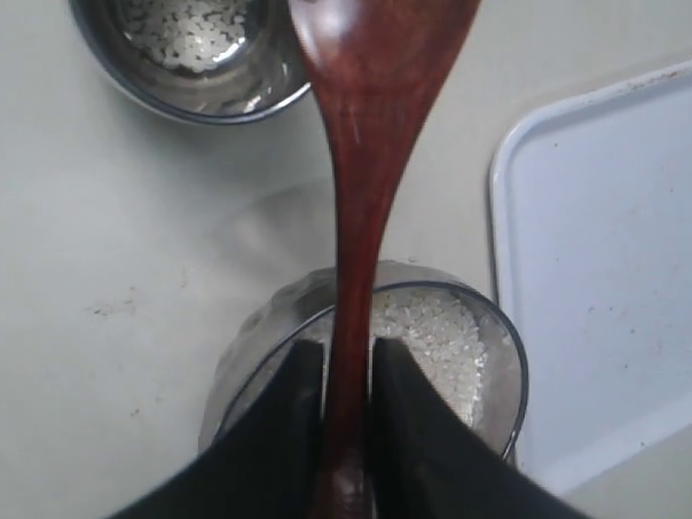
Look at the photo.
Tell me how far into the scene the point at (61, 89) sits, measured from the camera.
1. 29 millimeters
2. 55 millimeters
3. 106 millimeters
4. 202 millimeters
4. 202 millimeters
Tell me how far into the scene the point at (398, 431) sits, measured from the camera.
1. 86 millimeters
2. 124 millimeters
1. 86 millimeters
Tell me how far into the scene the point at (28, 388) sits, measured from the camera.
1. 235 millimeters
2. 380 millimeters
1. 235 millimeters
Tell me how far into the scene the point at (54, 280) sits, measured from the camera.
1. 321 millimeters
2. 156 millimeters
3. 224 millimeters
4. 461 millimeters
3. 224 millimeters
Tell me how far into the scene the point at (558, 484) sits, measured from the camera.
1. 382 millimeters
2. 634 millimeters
1. 382 millimeters
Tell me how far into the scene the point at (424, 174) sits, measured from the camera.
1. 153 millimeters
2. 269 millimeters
2. 269 millimeters
